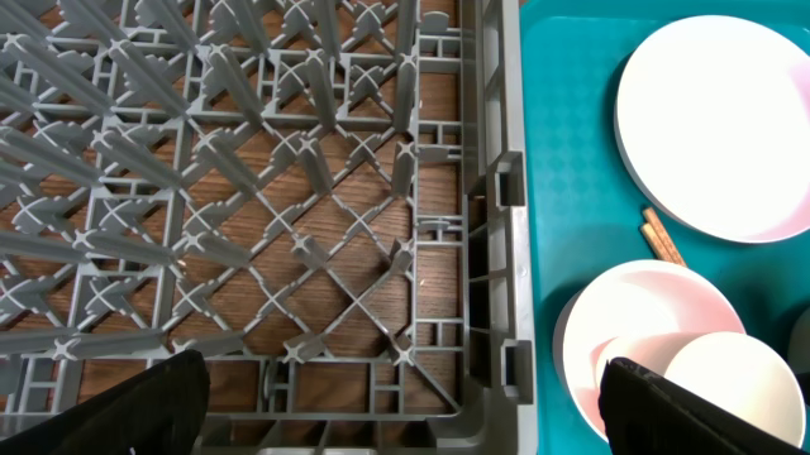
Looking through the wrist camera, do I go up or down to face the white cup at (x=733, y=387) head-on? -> down
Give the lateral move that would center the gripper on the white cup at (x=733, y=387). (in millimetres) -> right by 167mm
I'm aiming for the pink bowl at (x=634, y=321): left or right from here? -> right
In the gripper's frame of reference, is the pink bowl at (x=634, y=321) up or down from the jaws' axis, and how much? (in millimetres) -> down by 98mm
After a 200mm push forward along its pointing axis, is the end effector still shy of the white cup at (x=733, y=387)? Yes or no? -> no
